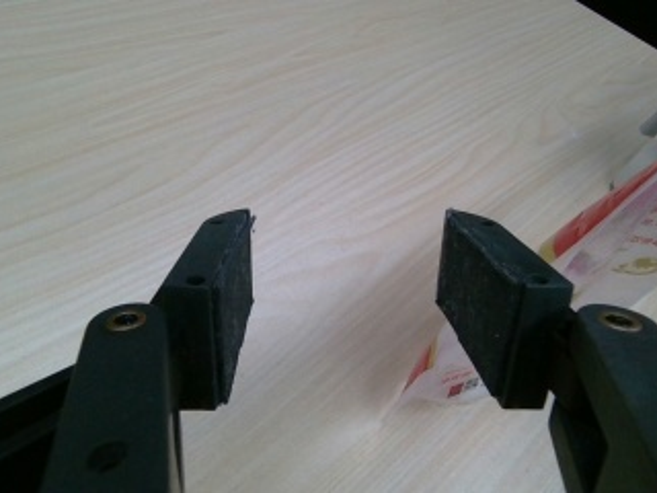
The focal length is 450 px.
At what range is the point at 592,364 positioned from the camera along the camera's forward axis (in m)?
0.068

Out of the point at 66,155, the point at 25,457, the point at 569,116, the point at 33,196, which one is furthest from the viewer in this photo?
the point at 569,116

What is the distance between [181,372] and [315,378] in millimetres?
157

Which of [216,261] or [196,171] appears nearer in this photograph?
[216,261]

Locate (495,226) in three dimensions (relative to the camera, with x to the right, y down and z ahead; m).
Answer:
(0.038, -0.004, 0.102)

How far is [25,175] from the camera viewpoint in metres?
0.262

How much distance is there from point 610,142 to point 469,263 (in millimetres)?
391

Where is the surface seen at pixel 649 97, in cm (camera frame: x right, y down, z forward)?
(33.3, -15.4, 46.6)

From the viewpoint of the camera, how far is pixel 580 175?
36.8cm

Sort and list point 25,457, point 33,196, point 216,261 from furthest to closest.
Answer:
point 33,196, point 216,261, point 25,457

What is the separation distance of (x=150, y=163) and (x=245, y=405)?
167mm

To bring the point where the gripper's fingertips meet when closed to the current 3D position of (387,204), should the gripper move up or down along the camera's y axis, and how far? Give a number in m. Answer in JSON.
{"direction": "up", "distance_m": 0.024}

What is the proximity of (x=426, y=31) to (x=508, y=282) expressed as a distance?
439mm

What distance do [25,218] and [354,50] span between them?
11.88 inches

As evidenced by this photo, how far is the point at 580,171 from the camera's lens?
371 millimetres

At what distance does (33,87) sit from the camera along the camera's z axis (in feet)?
0.997

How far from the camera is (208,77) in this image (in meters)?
0.346

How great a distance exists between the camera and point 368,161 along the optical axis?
328mm

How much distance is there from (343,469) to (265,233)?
138 mm

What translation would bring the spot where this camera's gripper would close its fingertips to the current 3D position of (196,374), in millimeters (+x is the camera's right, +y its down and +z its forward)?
(-26, 28, -26)

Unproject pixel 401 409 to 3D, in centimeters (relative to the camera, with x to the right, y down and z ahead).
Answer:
(3.7, 8.4, 22.9)

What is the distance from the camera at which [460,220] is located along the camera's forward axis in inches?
4.21

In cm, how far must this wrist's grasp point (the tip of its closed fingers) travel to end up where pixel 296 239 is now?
16.9

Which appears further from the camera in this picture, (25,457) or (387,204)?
(387,204)

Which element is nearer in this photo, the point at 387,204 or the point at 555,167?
the point at 387,204

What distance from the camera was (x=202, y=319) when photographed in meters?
0.078

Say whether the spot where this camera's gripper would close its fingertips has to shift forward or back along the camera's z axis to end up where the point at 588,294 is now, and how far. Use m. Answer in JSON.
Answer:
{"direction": "forward", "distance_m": 0.046}
